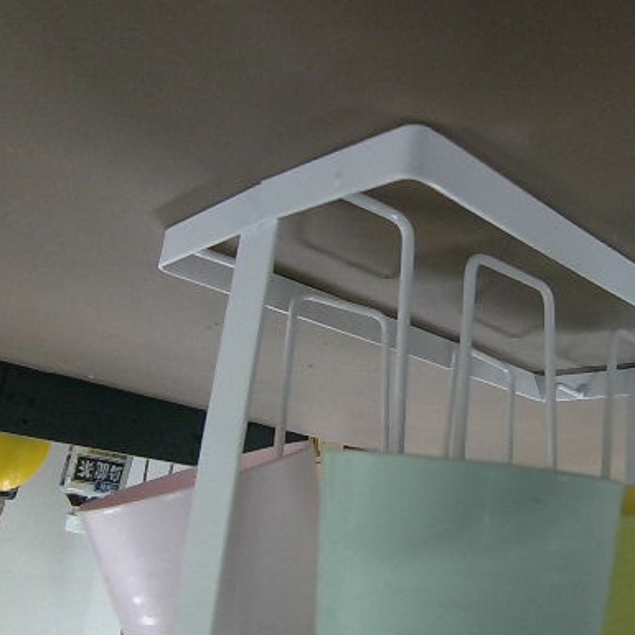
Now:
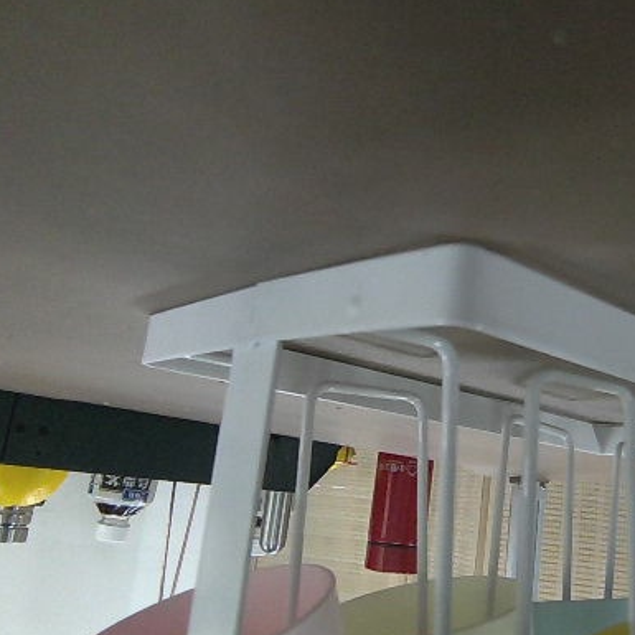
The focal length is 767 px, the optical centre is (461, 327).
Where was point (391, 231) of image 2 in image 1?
[366, 115]
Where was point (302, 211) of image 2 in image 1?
[304, 95]
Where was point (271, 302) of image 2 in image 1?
[272, 193]
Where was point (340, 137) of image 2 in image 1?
[336, 21]
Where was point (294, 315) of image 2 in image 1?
[290, 197]
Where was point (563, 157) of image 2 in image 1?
[478, 36]
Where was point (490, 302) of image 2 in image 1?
[435, 166]
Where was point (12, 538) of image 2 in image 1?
out of view
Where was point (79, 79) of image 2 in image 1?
out of view
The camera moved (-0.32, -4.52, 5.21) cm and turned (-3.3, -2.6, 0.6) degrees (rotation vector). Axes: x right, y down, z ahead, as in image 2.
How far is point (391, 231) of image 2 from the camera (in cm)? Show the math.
Same point in image 1: (366, 115)
Lens distortion: small
Without the rotation = (366, 115) rotated by (3.3, 2.6, -0.6) degrees = (397, 69)
Shift in y = 69 − 231 = -162 px
Pixels from centre = 69 − 327 = -258 px
Depth = (focal length × move down − pixels from centre × move ahead) ÷ shift = (767 × (-4.52) − (-258) × 5.21) ÷ (-162) = (-3466.84 − (-1344.18)) ÷ (-162) = -2122.66 ÷ (-162) = 13.1 cm
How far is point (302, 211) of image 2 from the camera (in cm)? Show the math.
Same point in image 1: (304, 95)
Lens distortion: small
Without the rotation = (304, 95) rotated by (3.3, 2.6, -0.6) degrees = (335, 50)
Shift in y = 50 − 211 = -161 px
Pixels from centre = 50 − 327 = -277 px
Depth = (focal length × move down − pixels from centre × move ahead) ÷ shift = (767 × (-4.52) − (-277) × 5.21) ÷ (-161) = (-3466.84 − (-1443.17)) ÷ (-161) = -2023.67 ÷ (-161) = 12.6 cm
